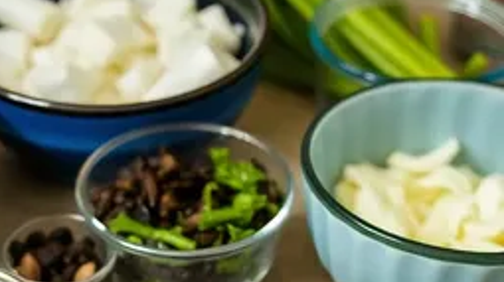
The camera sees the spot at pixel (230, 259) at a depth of 1.036 m.
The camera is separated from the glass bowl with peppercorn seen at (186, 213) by 1.061 m.
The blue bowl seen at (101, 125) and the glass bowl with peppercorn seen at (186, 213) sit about 0.078 m from each other.
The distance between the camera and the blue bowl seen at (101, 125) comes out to 1.091 m.
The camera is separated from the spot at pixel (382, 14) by 1.197 m.
